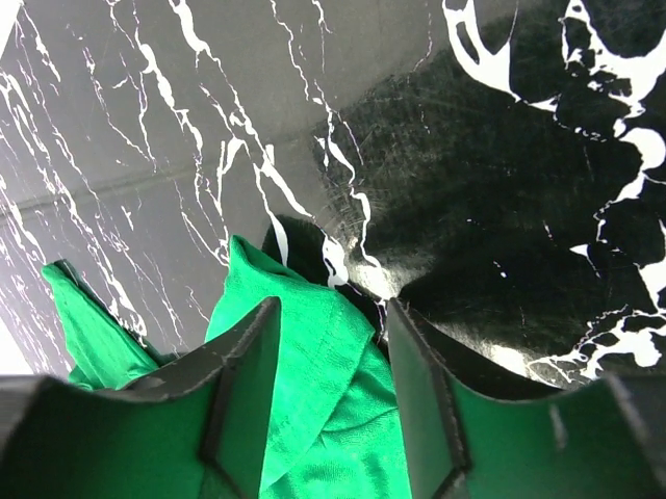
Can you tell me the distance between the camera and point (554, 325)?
119mm

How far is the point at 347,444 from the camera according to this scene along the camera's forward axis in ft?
0.587

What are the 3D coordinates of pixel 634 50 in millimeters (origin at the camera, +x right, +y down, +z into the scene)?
(63, -43, 86)

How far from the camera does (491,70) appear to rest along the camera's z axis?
103 mm

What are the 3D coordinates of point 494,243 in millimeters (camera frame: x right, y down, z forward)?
(47, -3, 120)

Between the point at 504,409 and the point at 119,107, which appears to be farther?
the point at 119,107

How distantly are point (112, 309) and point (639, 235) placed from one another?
0.352m

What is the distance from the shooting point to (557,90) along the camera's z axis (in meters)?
0.097

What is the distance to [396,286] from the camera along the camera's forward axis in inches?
5.84

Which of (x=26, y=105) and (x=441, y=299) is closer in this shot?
(x=441, y=299)

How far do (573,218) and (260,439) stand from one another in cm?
10.1

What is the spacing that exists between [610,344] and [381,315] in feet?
0.245

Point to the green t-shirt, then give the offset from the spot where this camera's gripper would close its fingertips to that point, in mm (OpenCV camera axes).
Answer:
(312,364), offset (-9, 28, 25)

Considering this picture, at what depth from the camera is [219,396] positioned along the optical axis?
0.240 ft

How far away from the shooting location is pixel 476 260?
0.413 ft

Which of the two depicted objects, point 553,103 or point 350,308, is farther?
point 350,308

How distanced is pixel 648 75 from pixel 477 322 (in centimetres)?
8.0

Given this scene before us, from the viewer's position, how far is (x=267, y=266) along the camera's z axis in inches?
6.87
